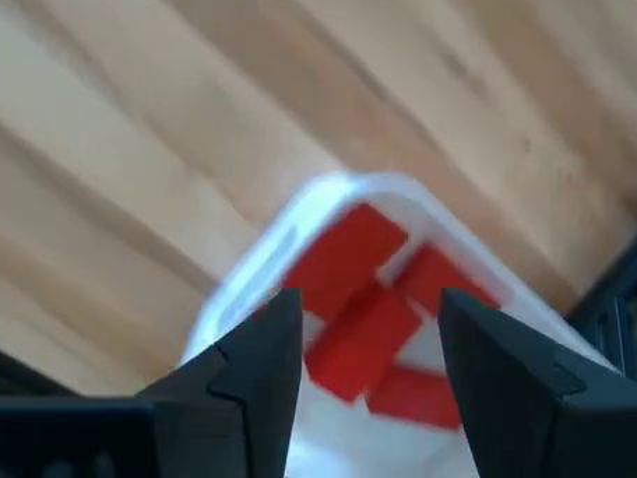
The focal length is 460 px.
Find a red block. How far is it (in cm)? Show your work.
Position in the image: (349, 357)
Edge pixels: (323, 388), (400, 299)
Size in the image = √((400 - 323)² + (388 - 299)²) = 118 px
True size ≈ 6.0 cm
Depth = focal length × true size / size in the image = 460 × 6.0 / 118 = 23.4 cm
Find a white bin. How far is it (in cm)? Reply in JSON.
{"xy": [354, 443], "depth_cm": 27.8}
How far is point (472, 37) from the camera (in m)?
0.239
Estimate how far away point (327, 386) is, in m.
0.233
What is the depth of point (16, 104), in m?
0.199
